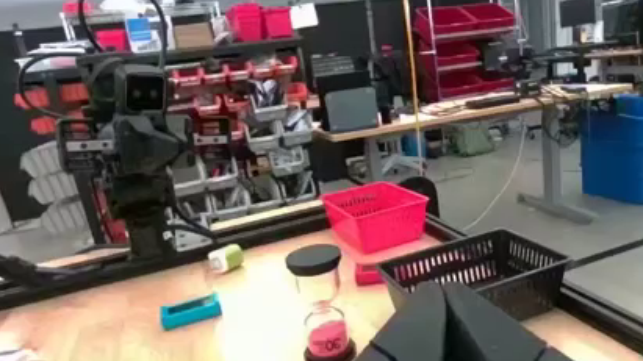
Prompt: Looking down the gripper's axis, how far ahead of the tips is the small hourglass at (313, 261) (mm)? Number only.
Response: 270

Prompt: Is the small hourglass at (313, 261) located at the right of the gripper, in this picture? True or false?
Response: false

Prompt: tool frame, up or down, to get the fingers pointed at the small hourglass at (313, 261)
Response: down

